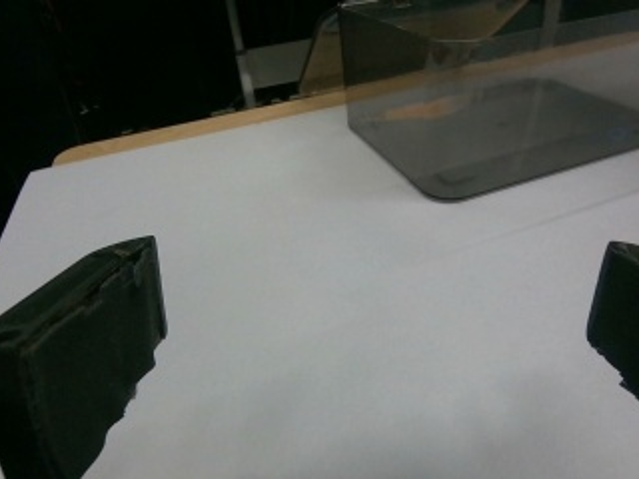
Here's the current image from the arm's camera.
Seen from the camera, the bench seen at (312, 248) lies at a depth of 256 mm.
Along the camera's viewing axis, the spot at (158, 214) is 304 mm out.
Looking through the camera, the spot at (208, 80) is about 1628 mm away.
Between the spot at (586, 414) and the spot at (258, 332), the one more in the foreground is the spot at (586, 414).
The spot at (174, 98) appears at a camera distance of 1632 mm.
Seen from the camera, the spot at (66, 224) lies at a depth of 307 mm.
The camera sees the spot at (292, 28) at a depth of 1680 mm.
